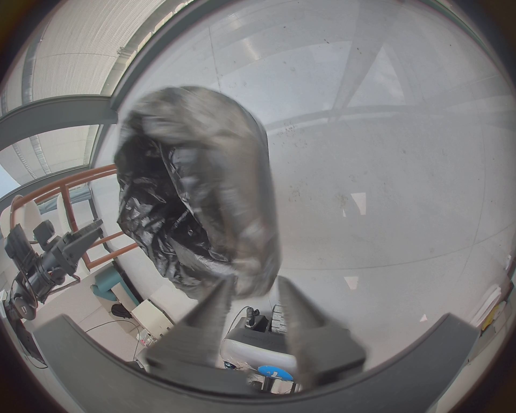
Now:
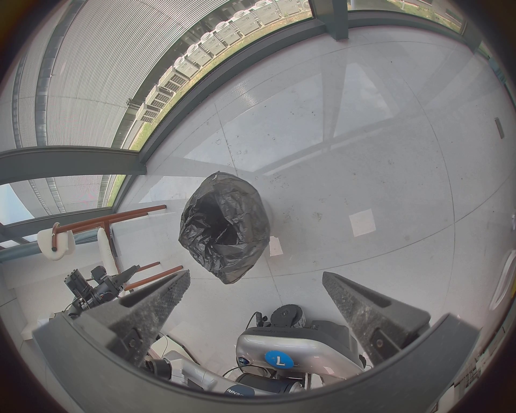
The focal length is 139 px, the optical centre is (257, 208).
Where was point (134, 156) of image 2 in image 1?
[105, 101]
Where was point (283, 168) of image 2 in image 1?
[301, 116]
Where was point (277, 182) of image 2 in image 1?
[288, 136]
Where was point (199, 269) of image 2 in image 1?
hidden
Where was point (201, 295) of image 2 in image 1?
hidden
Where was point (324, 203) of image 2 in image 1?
[354, 182]
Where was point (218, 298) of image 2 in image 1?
hidden
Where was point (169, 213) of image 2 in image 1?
hidden
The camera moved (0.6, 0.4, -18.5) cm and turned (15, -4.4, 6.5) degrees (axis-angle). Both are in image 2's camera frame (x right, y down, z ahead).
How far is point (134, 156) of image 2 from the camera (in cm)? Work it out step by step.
Match in image 1: (105, 101)
Lens distortion: too large to triangulate
Depth ~ 80.0 cm
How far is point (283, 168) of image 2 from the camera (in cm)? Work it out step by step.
Match in image 1: (301, 116)
Lens distortion: too large to triangulate
Depth ~ 48.6 cm
